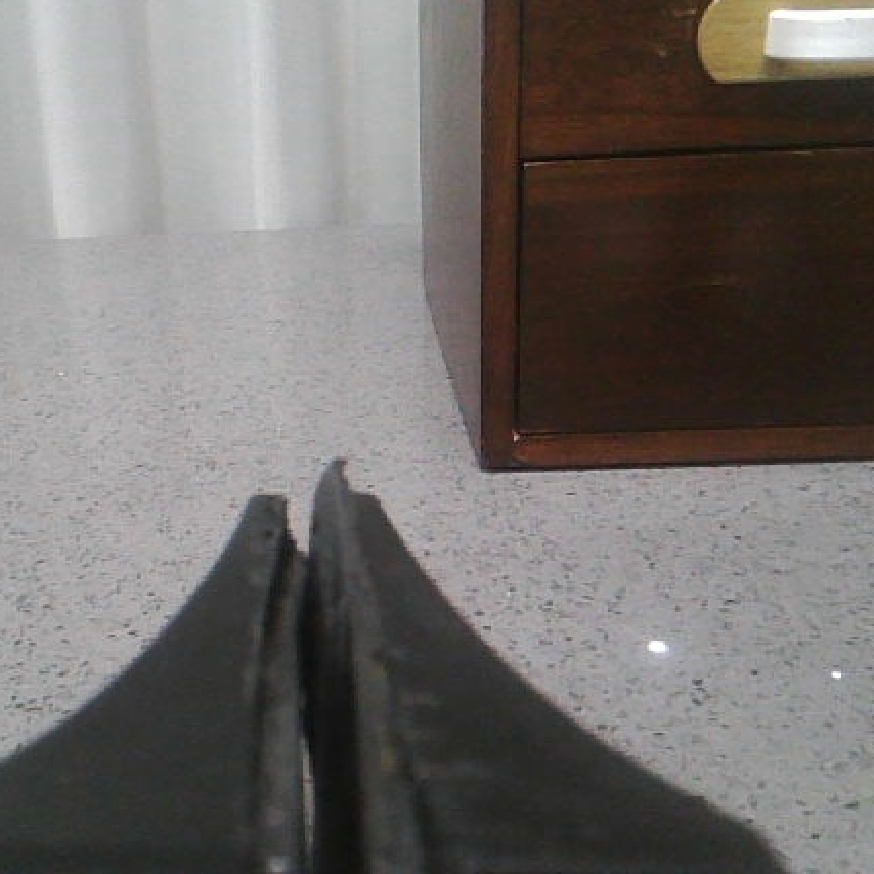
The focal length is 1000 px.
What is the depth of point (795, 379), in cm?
35.8
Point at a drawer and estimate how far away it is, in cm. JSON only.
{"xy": [754, 289], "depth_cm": 34.7}
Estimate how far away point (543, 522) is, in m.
0.34
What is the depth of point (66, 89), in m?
0.76
